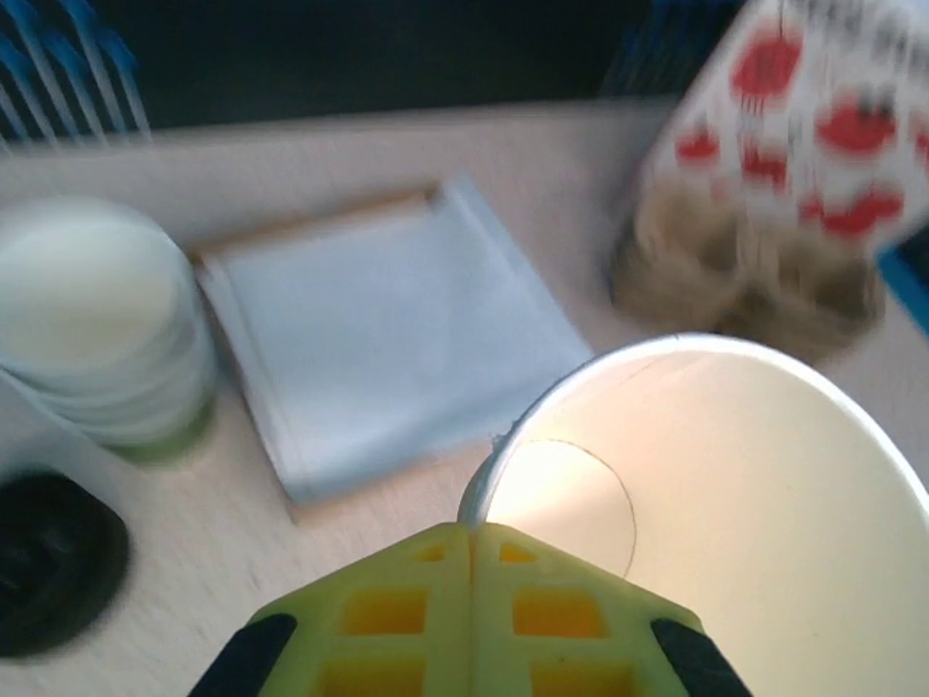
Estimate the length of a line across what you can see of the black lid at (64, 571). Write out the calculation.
Real size ≈ 8.9 cm
Edge pixels: (64, 475), (64, 642)
Apparent size = 642 - 475 = 167 px
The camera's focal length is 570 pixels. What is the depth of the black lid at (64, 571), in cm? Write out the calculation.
Depth = focal length · real size / apparent size = 570 · 8.9 / 167 = 30.4 cm
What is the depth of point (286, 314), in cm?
41.6
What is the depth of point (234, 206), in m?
0.50
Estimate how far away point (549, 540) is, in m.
0.16
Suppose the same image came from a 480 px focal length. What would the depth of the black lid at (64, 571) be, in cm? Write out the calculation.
Depth = focal length · real size / apparent size = 480 · 8.9 / 167 = 25.6 cm
